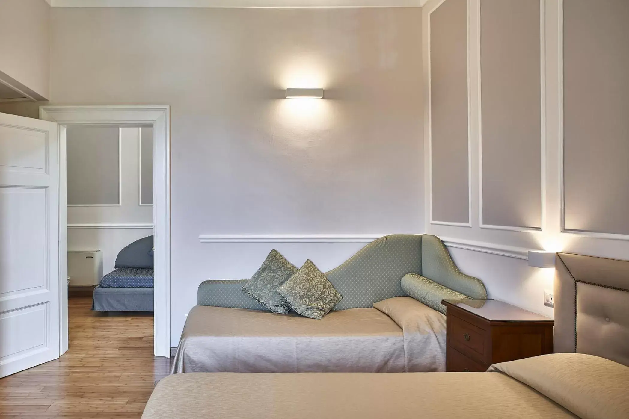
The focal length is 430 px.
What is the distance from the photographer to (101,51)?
3.75m

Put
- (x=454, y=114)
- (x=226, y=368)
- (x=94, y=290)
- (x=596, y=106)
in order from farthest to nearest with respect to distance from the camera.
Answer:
(x=94, y=290)
(x=454, y=114)
(x=226, y=368)
(x=596, y=106)

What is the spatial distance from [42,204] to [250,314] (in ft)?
6.64

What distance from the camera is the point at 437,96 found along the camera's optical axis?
359 cm

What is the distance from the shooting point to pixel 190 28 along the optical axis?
3.78 metres

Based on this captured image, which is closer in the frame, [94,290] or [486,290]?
[486,290]

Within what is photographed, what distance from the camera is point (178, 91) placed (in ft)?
12.4

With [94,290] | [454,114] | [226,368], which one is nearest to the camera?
[226,368]

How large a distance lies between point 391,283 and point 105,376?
2.39 meters

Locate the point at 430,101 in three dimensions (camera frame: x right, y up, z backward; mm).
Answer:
(1008, 940, -3721)

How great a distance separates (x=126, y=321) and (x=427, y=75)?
4.16 meters

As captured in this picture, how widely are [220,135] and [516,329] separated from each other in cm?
275

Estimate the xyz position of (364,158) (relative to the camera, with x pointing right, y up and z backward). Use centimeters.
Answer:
(44, 45, -384)

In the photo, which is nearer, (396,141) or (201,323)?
(201,323)

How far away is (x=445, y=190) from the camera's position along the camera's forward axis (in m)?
3.45

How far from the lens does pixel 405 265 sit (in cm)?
369

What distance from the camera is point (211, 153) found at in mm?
3775

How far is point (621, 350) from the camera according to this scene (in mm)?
1697

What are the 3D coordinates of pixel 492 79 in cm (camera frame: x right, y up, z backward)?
(114, 84, -276)

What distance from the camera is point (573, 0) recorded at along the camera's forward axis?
81.0 inches

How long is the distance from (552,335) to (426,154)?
2010 millimetres

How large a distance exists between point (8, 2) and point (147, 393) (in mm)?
2972
